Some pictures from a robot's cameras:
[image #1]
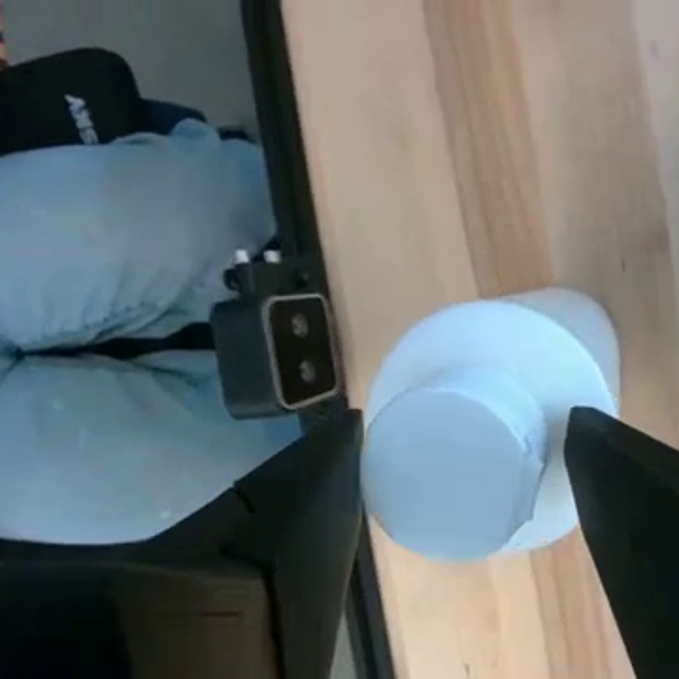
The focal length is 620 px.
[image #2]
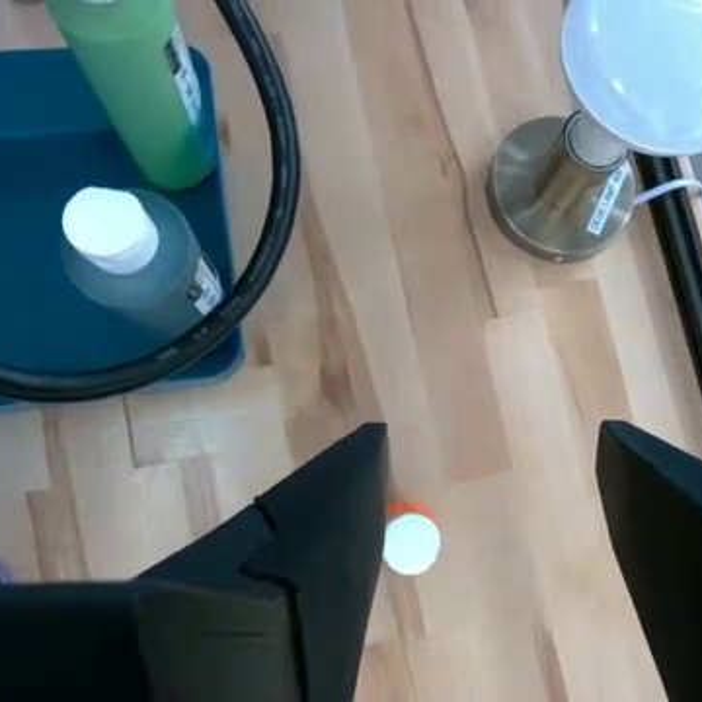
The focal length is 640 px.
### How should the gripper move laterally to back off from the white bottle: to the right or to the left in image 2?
Right

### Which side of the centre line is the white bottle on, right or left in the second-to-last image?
Right

